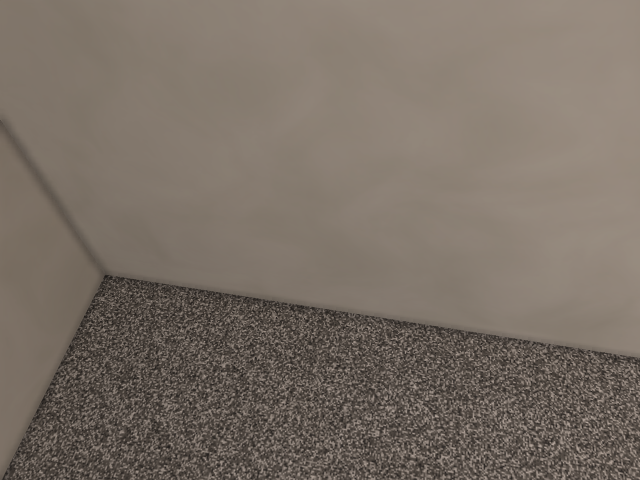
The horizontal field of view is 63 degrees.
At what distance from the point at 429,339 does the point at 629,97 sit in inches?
46.05

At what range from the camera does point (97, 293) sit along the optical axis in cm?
218.4

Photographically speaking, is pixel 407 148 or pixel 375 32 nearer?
pixel 375 32

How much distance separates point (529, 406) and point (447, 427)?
1.010ft

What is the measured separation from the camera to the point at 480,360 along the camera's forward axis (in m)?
1.966

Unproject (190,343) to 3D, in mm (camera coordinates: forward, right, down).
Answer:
(2040, -504, 403)

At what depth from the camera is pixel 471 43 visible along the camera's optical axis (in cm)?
106.9

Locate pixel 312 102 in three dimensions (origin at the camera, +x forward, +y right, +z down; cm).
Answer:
(127.0, -1.8, -33.3)

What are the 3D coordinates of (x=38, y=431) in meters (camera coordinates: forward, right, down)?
(1.857, -0.997, 0.679)

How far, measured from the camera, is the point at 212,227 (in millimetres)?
1792

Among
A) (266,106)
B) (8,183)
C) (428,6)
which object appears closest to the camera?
(428,6)

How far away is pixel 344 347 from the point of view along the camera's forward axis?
201.2 centimetres

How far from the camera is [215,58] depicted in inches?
48.02

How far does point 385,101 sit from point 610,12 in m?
0.472

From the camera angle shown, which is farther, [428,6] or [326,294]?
[326,294]

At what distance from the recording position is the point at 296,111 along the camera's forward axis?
1.303 m

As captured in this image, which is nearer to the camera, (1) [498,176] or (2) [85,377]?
(1) [498,176]

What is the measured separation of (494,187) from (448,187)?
11.8 centimetres

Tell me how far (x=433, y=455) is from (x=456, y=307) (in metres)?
0.515

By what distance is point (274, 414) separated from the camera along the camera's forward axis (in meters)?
1.869

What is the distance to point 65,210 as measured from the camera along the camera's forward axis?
6.176 feet

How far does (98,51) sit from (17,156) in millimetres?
580

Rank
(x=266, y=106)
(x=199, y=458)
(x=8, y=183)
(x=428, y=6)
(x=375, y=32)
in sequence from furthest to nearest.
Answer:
(x=199, y=458), (x=8, y=183), (x=266, y=106), (x=375, y=32), (x=428, y=6)
